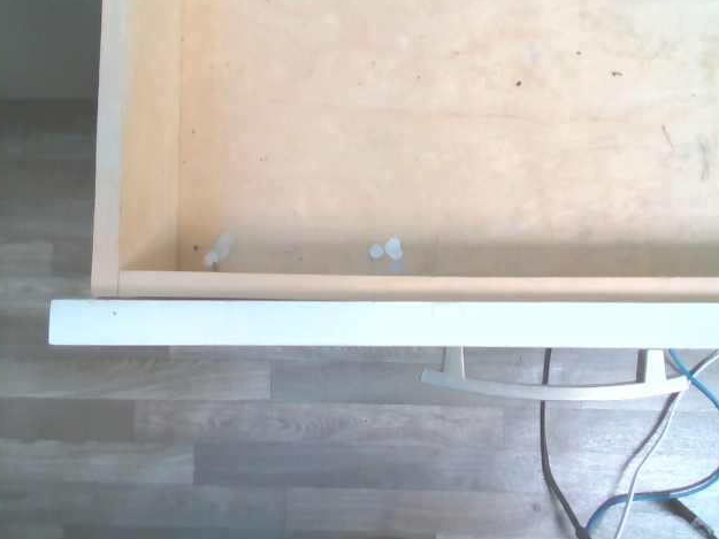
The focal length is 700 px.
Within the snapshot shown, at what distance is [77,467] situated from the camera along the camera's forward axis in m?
1.130

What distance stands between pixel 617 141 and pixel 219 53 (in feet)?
0.803

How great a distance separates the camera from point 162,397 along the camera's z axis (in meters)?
1.128

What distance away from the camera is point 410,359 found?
1119 mm

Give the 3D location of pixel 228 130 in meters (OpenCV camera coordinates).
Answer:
(-0.079, -0.084, 0.420)

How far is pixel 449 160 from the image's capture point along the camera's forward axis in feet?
1.371

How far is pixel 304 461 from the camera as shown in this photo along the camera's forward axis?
111.1cm

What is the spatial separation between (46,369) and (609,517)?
3.019 feet

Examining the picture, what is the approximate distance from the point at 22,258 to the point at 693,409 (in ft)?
3.611

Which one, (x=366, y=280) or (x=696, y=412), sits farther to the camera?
(x=696, y=412)

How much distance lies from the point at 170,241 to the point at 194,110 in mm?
84

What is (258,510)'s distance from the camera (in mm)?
1112

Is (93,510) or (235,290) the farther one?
(93,510)

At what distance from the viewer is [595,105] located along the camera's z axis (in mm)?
422

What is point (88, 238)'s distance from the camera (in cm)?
115.5

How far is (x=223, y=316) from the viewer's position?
30.8cm

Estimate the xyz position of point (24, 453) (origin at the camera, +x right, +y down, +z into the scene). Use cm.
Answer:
(-53.9, 29.7, 113.6)

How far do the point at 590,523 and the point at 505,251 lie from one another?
833 millimetres

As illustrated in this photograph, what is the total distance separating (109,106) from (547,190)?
246 mm

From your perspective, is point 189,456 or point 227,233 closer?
point 227,233

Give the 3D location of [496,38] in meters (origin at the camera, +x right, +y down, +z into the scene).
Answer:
(0.083, -0.141, 0.425)
